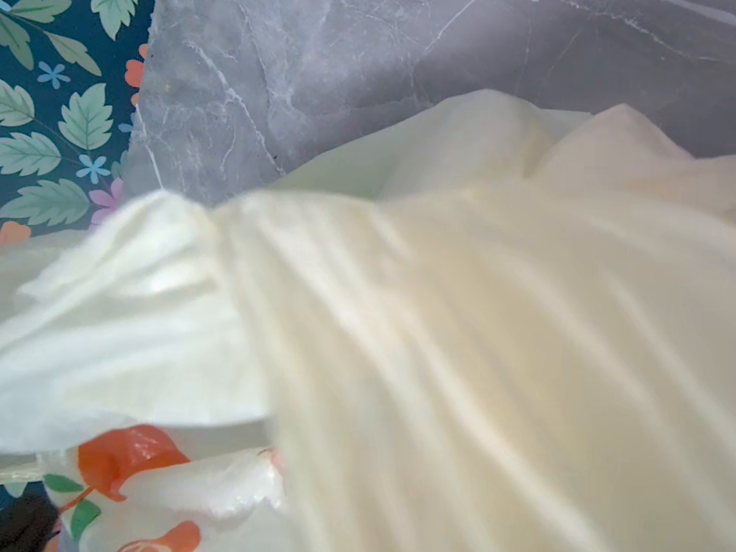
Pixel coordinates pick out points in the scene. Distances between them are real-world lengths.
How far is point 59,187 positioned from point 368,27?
1.573 ft

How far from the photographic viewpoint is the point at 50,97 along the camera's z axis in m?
0.696

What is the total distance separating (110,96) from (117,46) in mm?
61

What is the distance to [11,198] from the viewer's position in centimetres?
68.3

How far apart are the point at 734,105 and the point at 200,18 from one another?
0.552 m

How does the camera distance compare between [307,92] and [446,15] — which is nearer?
[446,15]

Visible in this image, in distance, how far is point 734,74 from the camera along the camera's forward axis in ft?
0.598

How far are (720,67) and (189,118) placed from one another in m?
0.507

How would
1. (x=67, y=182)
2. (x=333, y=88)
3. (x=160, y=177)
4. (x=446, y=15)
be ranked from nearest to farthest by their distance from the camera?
(x=446, y=15) < (x=333, y=88) < (x=160, y=177) < (x=67, y=182)

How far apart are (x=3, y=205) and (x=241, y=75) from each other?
33.0cm

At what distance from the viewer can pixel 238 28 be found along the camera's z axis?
524 millimetres

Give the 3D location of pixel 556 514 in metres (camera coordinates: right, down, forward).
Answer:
(0.059, 0.071, 0.150)

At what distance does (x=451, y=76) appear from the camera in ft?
1.019

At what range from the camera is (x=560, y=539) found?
0.486 feet

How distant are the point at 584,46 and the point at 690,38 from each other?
2.24 inches

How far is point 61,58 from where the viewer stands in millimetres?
701

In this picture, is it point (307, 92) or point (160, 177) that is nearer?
point (307, 92)

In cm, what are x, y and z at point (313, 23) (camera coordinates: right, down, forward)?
(-4.2, -19.8, 43.2)

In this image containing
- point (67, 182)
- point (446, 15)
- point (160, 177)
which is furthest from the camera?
point (67, 182)

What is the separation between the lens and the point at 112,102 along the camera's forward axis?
28.87 inches

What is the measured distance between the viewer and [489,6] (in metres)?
0.293

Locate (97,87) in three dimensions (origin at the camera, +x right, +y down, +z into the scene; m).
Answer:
(-0.315, -0.221, 0.723)

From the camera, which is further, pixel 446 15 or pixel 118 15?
pixel 118 15
